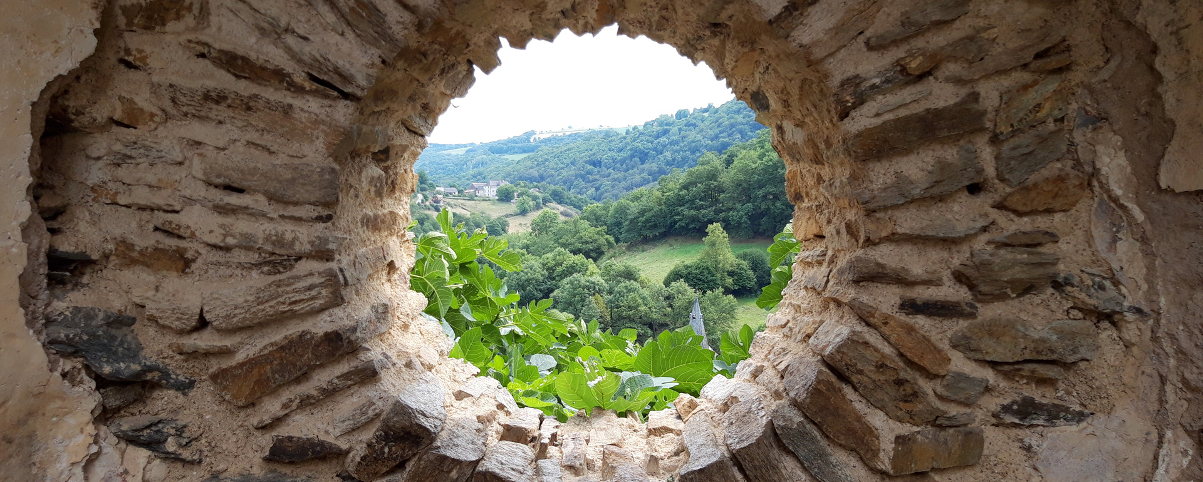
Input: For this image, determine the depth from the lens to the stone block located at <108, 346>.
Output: 87.3 centimetres
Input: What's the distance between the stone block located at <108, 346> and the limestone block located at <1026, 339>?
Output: 133.2 centimetres
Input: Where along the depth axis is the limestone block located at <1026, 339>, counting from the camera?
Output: 87.3 centimetres
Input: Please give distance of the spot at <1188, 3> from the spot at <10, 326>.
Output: 163.8 centimetres
